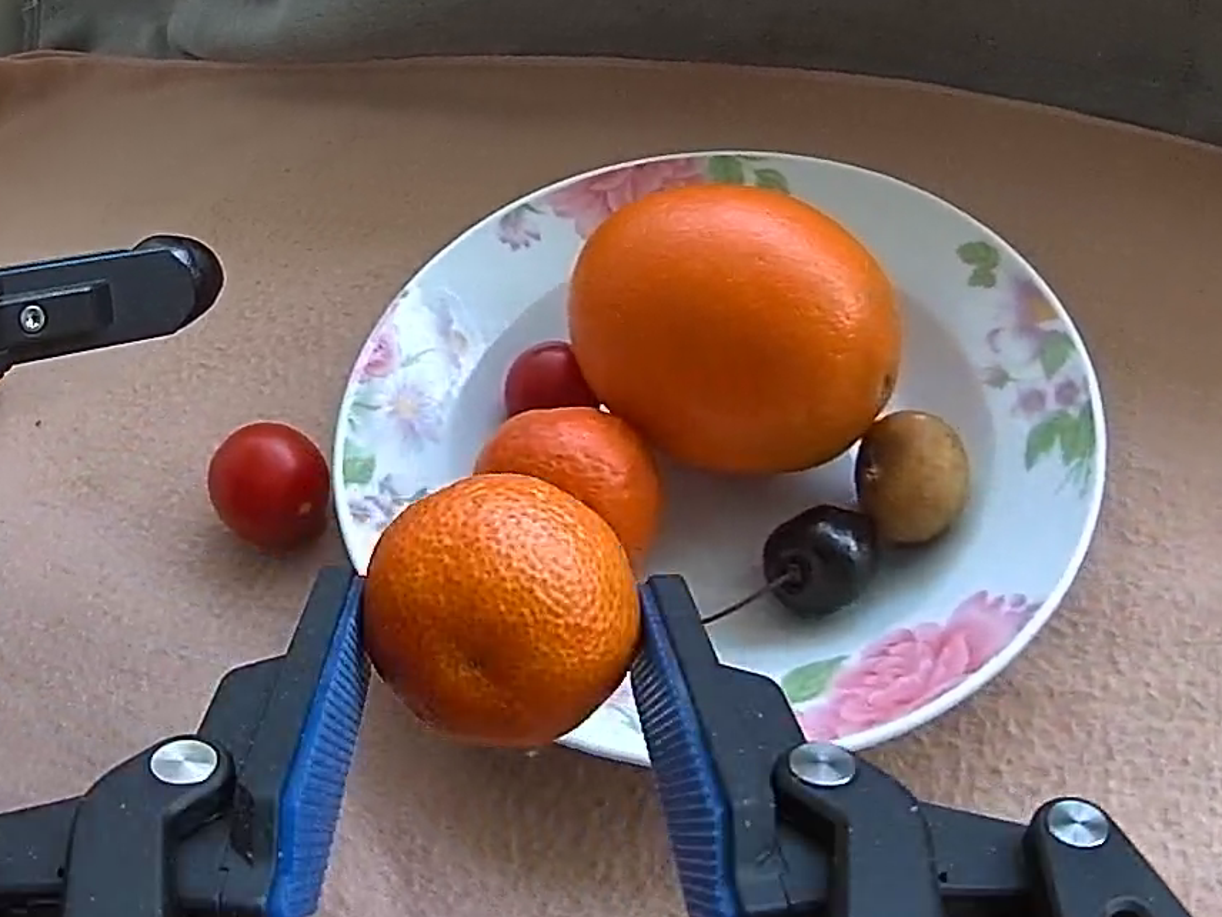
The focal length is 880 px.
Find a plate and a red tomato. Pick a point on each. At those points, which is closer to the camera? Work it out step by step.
Plate: at (995, 357), depth ≈ 18.9 cm
Red tomato: at (266, 473), depth ≈ 21.4 cm
Comparison: 18.9 < 21.4
Closer to the camera: plate
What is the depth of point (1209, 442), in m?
0.175
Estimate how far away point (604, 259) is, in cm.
19.0
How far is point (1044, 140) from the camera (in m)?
0.251
